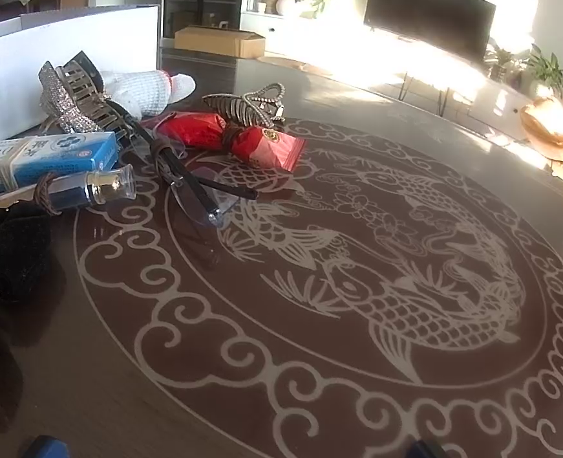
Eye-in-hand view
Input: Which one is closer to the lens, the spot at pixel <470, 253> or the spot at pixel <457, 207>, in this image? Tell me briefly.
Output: Going with the spot at pixel <470, 253>.
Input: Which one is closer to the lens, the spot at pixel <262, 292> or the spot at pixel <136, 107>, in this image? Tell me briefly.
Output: Going with the spot at pixel <262, 292>.
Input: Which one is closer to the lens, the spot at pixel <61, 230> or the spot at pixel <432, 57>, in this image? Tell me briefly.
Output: Going with the spot at pixel <61, 230>.
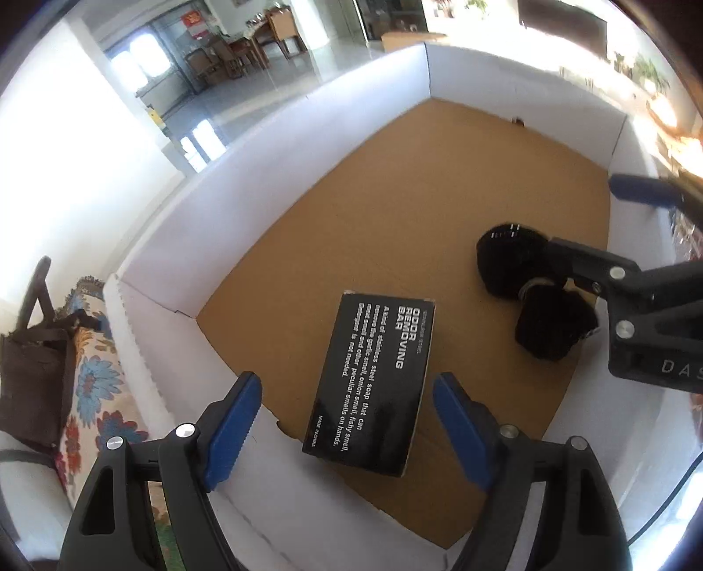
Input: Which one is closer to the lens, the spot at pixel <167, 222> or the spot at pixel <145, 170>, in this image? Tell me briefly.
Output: Going with the spot at pixel <167, 222>.
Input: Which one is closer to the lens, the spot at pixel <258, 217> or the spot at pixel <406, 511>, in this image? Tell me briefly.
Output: Going with the spot at pixel <406, 511>.
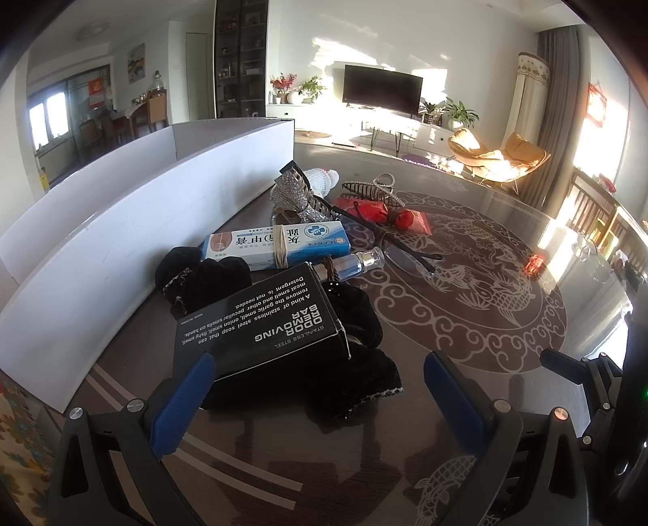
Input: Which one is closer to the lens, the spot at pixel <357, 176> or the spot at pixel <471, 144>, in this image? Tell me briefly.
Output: Going with the spot at pixel <357, 176>.
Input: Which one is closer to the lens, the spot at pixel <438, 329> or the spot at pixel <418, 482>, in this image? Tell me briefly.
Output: Going with the spot at pixel <418, 482>.
